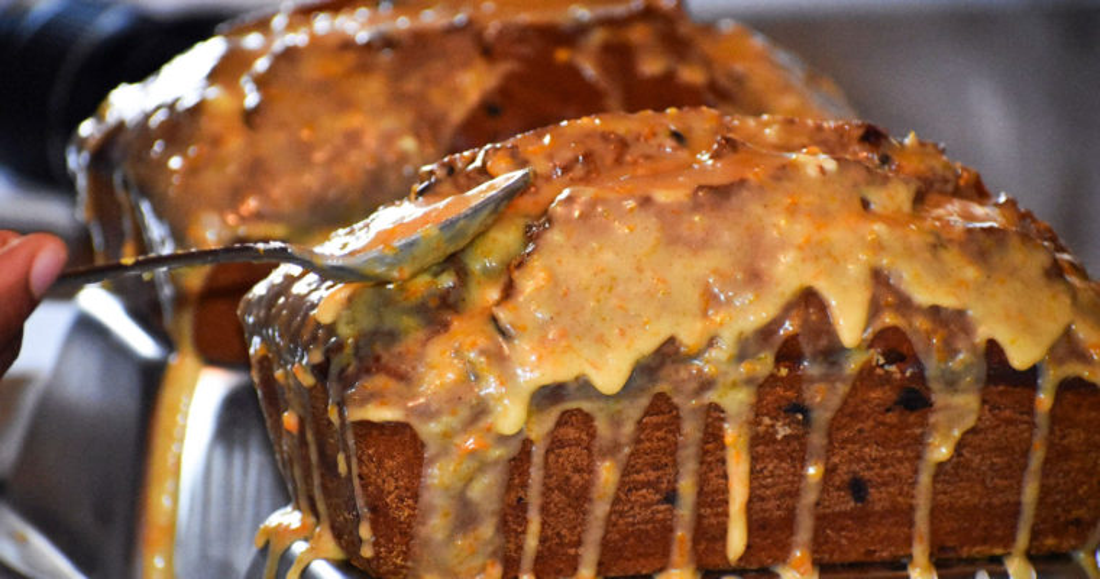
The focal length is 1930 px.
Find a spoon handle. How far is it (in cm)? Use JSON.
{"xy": [183, 262], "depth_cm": 53.7}
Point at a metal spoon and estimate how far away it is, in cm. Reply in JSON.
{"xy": [355, 243], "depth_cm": 52.4}
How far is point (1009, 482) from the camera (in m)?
0.554
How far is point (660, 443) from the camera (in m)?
0.537
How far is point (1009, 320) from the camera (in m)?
0.531
